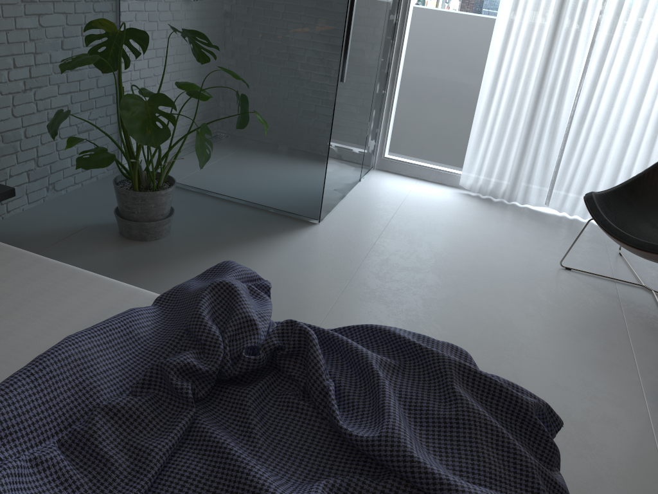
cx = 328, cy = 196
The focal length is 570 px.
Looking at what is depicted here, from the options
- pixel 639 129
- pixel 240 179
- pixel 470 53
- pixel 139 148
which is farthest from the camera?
pixel 470 53

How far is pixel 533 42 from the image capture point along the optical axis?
369 cm

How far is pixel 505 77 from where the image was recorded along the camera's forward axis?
3786mm

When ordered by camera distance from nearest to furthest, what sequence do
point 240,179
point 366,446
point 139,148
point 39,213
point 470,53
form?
1. point 366,446
2. point 139,148
3. point 39,213
4. point 240,179
5. point 470,53

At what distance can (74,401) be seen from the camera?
3.62 feet

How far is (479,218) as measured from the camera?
3718 mm

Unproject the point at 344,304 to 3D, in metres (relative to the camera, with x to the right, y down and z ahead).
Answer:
(0.07, 0.49, 2.56)

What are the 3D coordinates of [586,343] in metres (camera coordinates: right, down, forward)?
(1.14, 0.65, 2.52)

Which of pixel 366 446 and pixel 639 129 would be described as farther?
pixel 639 129

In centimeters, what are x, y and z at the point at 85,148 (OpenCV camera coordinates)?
(-144, -28, 335)

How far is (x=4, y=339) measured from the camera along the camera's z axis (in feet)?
4.66

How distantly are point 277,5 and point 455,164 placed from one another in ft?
6.22

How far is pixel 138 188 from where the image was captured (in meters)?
2.84

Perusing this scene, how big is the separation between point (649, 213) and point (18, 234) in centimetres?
331

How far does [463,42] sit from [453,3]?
0.27 metres

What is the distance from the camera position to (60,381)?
1105mm

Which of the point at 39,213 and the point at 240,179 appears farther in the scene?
the point at 240,179

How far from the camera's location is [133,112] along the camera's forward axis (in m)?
2.25

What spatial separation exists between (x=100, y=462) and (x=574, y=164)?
3.56 meters

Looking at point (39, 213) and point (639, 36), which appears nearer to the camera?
point (39, 213)

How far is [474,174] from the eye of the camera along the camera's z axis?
409 centimetres

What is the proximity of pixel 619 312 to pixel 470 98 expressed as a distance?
5.97 ft

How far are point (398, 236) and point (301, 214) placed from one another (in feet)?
1.90
